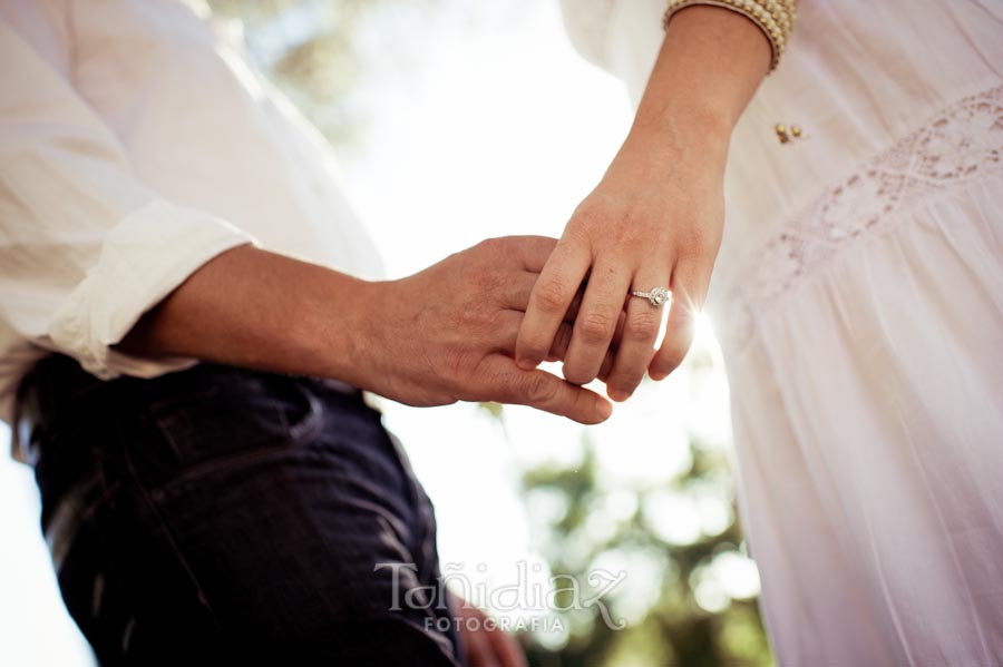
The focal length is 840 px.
The width of the shirt cuff is 11.5 centimeters.
The distance between the lens and the shirt cuff is 49.7 centimeters.
